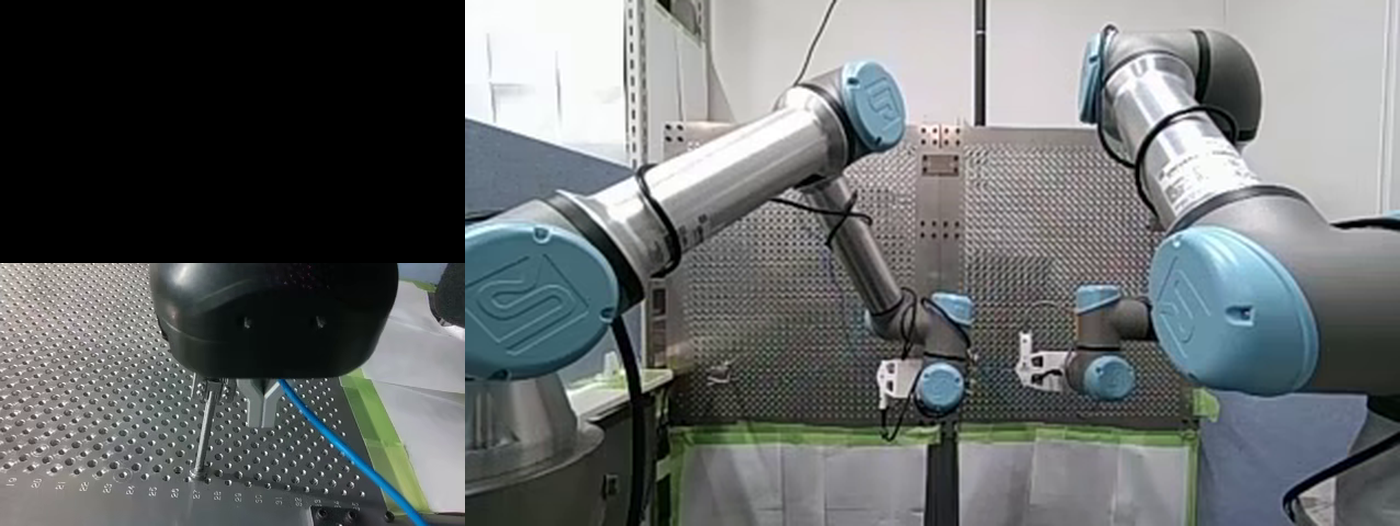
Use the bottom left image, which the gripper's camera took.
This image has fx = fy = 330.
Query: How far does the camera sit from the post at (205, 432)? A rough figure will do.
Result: Around 284 millimeters.
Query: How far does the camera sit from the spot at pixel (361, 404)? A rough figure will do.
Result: Around 450 millimeters.
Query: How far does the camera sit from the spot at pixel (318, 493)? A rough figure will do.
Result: Around 337 millimeters.
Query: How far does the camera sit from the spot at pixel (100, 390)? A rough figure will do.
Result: Around 386 millimeters.
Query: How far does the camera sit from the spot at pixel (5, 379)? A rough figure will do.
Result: Around 370 millimeters.
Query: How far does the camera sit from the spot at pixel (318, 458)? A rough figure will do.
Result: Around 371 millimeters.
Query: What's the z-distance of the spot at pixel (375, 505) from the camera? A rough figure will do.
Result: Around 339 millimeters.
